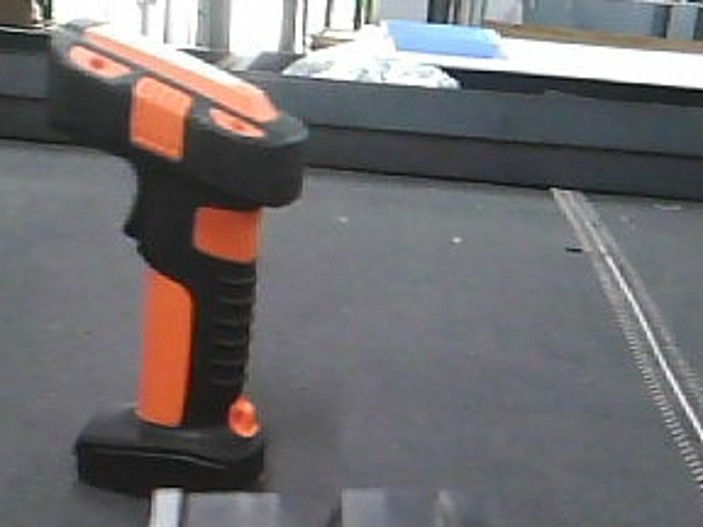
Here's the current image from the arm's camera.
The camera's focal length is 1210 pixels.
[INFO] which farther pixel column 23, row 220 or the scanner gun at column 184, row 296: pixel column 23, row 220
[INFO] pixel column 247, row 506 distance to camera: 11.2 cm
[INFO] foreground pick, pixel column 630, row 401 vs pixel column 162, row 440: pixel column 162, row 440
[INFO] camera range to pixel column 369, row 274: 80.9 cm
